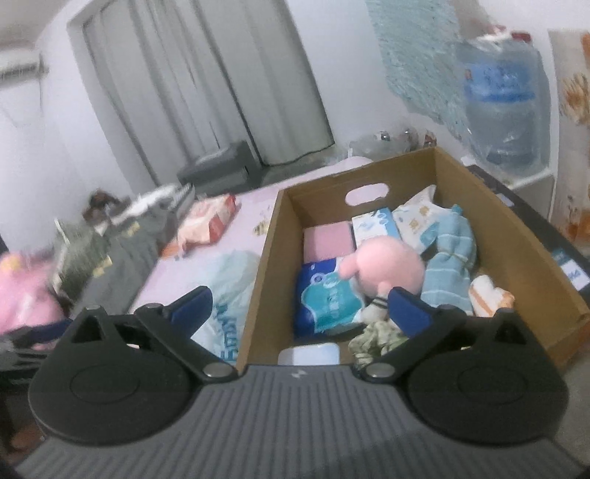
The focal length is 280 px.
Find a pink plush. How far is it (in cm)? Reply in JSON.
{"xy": [384, 263], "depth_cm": 29.1}
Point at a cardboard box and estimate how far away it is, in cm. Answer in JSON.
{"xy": [513, 257], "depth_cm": 21.9}
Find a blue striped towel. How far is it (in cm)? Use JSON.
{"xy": [447, 280], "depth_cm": 27.4}
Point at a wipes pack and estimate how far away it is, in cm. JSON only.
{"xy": [330, 305], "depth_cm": 31.2}
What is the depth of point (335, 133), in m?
2.235
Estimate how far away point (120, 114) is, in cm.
244.8
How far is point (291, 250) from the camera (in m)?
0.403
